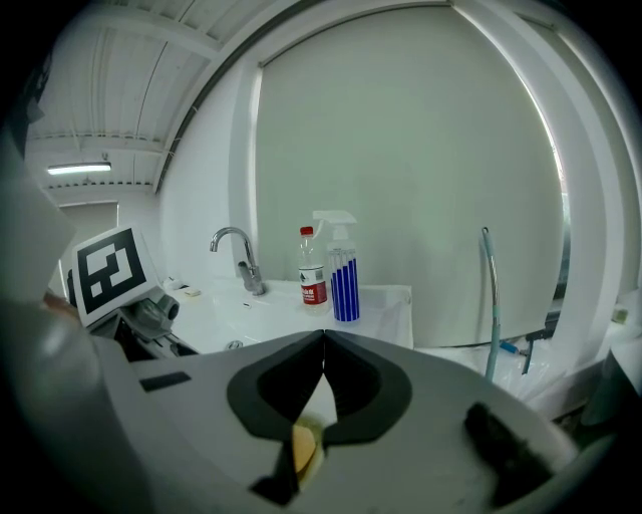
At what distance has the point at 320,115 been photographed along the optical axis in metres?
0.566

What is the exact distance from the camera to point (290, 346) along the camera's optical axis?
0.258 feet

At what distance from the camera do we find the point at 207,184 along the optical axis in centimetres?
76.2

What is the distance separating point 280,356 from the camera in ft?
0.215

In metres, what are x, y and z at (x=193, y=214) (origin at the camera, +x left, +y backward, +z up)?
(0.949, -0.891, 0.302)

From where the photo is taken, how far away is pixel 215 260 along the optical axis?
78.9 centimetres

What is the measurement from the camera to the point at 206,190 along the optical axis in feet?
2.536

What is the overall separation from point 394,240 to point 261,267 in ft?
2.290

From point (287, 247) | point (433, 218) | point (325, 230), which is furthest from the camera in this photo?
point (287, 247)

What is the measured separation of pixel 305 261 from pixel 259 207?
61.0 cm

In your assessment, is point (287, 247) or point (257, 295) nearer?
point (257, 295)

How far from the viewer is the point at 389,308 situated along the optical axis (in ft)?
1.079

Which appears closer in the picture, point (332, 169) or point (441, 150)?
point (441, 150)

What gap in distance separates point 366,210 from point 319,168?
28.3 cm

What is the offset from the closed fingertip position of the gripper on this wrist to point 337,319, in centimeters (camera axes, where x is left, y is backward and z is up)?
(-3.8, -20.4, -8.5)

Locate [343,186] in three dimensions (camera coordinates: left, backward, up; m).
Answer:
(-0.083, -0.575, 0.279)

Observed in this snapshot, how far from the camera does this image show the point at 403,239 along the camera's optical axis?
1.659ft

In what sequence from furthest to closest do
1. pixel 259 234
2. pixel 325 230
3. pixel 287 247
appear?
1. pixel 259 234
2. pixel 287 247
3. pixel 325 230

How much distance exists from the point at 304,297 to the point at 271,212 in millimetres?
560

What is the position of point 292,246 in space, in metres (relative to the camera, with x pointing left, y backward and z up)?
(0.147, -0.720, 0.044)

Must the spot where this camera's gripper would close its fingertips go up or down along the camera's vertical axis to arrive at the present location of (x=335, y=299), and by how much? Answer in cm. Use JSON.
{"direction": "down", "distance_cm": 3.8}

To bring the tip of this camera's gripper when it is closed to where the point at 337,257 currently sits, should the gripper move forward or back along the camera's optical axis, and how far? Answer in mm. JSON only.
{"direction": "forward", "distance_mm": 180}

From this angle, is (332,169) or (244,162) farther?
(244,162)

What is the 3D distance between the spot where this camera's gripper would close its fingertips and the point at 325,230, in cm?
22.2

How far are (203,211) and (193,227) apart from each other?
22.6cm

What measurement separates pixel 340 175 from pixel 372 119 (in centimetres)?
27.2

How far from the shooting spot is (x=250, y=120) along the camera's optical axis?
74.1cm
